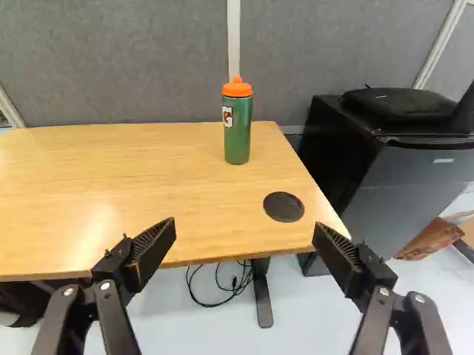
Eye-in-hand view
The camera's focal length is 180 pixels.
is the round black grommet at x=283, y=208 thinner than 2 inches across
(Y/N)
N
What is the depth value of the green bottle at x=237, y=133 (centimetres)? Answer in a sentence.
The camera is separated from the green bottle at x=237, y=133 by 46.5 centimetres.
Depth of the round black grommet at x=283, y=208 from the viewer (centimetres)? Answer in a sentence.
The round black grommet at x=283, y=208 lies at roughly 41.2 centimetres from the camera.
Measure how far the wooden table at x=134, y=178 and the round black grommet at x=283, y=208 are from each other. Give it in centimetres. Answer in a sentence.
Measured point to point, the wooden table at x=134, y=178 and the round black grommet at x=283, y=208 are 39.5 centimetres apart.
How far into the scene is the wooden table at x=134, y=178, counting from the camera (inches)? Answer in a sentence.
The distance between the lens and the wooden table at x=134, y=178 is 18.5 inches.
